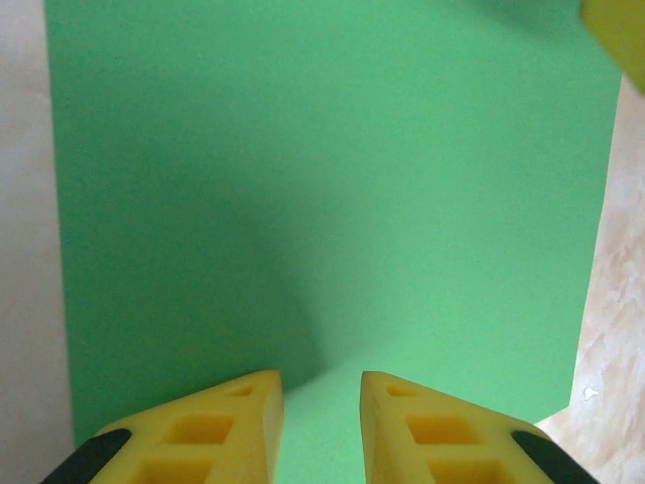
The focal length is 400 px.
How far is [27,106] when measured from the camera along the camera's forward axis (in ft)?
0.199

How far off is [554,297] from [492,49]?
0.101m

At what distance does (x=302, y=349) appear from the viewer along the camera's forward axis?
0.317ft

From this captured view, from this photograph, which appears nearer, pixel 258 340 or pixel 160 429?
pixel 160 429

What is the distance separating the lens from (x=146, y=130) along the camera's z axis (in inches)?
2.77

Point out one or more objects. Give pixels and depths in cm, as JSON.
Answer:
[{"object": "sheet", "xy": [333, 182], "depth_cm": 9.3}]

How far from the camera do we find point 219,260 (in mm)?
81

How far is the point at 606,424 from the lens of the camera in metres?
0.215

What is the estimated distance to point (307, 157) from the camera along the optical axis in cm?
8.9

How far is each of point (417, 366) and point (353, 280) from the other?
40 millimetres

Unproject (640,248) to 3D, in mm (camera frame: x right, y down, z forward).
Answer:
(166, 2, 200)

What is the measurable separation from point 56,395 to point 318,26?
8.8cm

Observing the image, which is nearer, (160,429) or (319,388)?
(160,429)

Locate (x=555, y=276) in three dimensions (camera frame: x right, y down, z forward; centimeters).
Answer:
(9.6, 1.3, 15.8)

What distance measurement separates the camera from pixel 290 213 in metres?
0.089

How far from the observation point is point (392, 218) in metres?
0.105

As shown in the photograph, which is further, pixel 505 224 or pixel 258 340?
pixel 505 224

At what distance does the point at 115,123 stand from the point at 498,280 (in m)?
0.124
